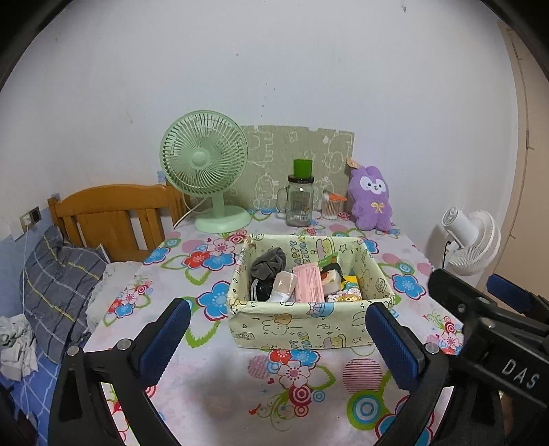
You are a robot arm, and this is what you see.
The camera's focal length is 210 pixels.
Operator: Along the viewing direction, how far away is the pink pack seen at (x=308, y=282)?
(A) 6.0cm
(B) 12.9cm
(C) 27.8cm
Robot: C
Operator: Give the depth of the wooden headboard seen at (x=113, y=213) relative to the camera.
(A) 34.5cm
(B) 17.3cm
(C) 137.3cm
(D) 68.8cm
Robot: D
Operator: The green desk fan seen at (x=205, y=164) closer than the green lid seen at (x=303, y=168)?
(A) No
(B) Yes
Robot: B
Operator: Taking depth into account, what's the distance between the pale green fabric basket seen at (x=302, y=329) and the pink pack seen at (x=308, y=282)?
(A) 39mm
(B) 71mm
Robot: B
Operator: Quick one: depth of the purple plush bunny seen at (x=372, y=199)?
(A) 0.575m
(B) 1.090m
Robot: A
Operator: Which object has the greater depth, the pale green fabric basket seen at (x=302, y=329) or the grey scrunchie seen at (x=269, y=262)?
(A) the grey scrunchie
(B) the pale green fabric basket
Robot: A
